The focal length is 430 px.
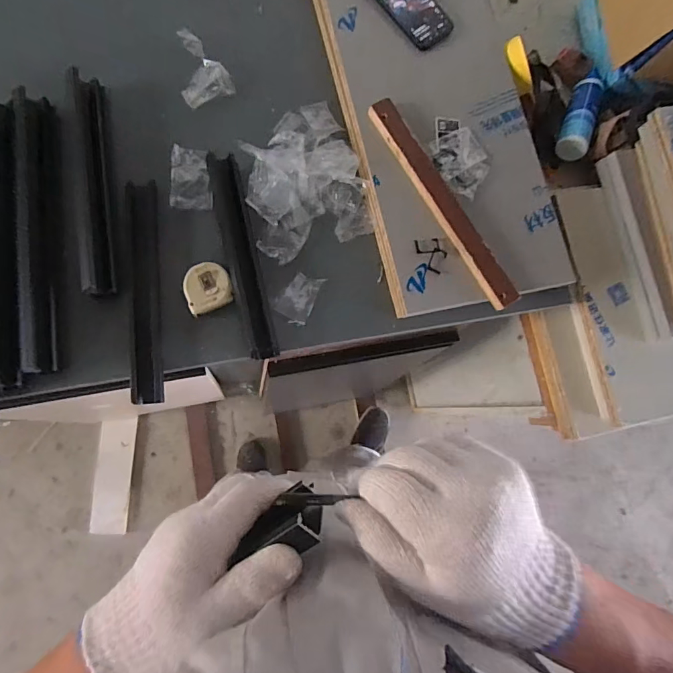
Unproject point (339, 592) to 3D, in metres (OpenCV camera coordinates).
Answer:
(0.001, 0.150, 0.252)

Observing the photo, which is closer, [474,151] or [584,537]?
[474,151]

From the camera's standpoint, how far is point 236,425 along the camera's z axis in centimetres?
132.6

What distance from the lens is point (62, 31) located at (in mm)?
604

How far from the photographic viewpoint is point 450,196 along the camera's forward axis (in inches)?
25.72

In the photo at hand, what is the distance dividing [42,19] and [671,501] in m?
1.952

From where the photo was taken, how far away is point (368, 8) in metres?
0.705

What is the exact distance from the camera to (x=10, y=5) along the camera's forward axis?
1.937 ft

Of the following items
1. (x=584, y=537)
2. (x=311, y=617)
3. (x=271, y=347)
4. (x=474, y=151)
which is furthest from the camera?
(x=584, y=537)

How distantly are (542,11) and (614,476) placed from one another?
4.065 ft

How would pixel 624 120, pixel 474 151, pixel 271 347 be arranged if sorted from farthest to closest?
pixel 624 120
pixel 474 151
pixel 271 347

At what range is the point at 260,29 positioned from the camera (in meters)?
0.707

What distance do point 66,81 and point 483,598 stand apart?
783 mm

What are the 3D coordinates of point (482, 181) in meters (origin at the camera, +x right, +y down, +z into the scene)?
(0.223, -0.238, 0.694)

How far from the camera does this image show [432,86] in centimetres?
71.1

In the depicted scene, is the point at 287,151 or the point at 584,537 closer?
the point at 287,151

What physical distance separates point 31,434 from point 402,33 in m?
1.336

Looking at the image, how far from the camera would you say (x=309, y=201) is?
656 millimetres

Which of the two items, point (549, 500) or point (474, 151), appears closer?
point (474, 151)

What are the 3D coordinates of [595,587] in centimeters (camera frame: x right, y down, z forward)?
(15.9, 15.6, 27.8)

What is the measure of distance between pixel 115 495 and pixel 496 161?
128.3cm

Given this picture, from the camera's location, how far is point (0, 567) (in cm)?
118.9

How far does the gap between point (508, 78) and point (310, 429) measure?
1017 mm
